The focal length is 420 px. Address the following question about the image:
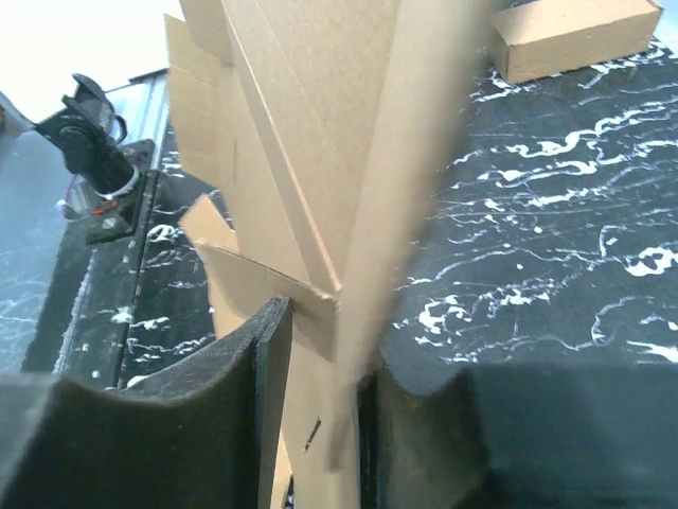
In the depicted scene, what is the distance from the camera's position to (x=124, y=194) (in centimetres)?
58.6

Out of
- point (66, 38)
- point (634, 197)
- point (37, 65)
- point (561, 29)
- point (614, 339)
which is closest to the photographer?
point (614, 339)

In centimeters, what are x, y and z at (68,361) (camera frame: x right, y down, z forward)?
(-29.6, 11.2, 44.9)

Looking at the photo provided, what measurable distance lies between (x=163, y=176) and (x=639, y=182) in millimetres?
591

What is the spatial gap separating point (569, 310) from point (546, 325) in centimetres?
2.6

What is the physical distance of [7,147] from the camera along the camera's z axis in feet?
2.498

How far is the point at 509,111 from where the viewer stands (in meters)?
0.522

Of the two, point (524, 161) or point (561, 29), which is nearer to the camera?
point (524, 161)

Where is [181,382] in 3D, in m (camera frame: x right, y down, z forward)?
(-0.029, 0.022, 0.075)

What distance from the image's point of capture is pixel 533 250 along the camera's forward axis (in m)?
0.403

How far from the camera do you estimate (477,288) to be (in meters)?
0.392

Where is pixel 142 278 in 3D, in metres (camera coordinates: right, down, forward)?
(-0.236, 0.024, 0.495)

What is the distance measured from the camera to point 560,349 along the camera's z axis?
344mm

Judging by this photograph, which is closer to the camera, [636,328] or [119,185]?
[636,328]

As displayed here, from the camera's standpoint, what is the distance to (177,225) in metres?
0.535

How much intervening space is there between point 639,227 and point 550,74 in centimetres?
25.9

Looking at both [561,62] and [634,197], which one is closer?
[634,197]

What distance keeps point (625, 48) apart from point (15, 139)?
1.005 m

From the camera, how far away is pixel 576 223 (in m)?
0.409

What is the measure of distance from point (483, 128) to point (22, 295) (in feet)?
2.028

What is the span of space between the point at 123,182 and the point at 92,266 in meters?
0.128

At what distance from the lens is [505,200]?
0.443 m

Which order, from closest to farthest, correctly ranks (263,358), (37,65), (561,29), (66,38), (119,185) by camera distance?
(263,358) → (37,65) → (561,29) → (119,185) → (66,38)
